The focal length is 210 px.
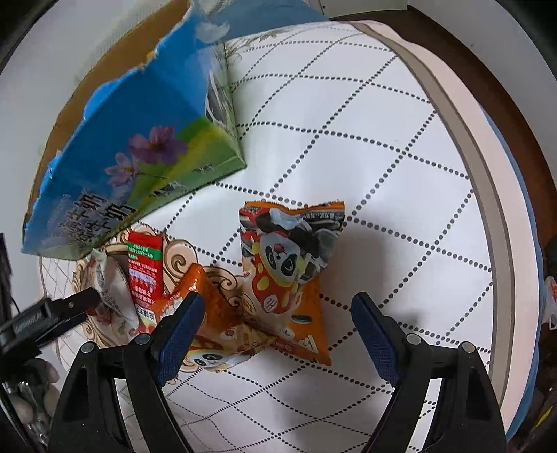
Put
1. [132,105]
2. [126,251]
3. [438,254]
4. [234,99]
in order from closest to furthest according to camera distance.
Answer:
[132,105] < [438,254] < [234,99] < [126,251]

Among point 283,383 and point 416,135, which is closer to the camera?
point 416,135

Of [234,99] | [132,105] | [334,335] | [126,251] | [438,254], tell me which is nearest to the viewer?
[132,105]

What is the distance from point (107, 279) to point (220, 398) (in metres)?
0.17

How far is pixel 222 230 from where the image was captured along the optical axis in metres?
0.15

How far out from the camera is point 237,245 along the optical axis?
0.15 meters

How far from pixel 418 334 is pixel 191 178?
193 mm

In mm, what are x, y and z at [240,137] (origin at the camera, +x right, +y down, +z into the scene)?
(-27, -75, 155)

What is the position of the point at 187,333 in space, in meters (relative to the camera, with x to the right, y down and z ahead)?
(-0.041, 0.046, 0.086)

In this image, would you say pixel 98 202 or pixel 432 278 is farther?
pixel 98 202

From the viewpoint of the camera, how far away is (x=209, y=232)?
6.26 inches

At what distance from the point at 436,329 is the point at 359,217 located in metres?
0.09

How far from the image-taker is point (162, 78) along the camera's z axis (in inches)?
2.53

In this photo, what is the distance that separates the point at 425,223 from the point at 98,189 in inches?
8.84

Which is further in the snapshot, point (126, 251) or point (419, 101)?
point (126, 251)

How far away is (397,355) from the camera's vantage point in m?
0.06

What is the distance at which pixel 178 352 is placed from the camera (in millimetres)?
75

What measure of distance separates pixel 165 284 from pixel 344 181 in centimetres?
16.9

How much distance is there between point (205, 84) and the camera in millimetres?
93

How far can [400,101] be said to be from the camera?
0.378 feet

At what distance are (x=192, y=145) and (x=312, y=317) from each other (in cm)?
12.5

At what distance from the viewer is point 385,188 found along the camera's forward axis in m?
0.12

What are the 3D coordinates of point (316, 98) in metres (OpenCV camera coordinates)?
(0.031, -0.102, 0.138)
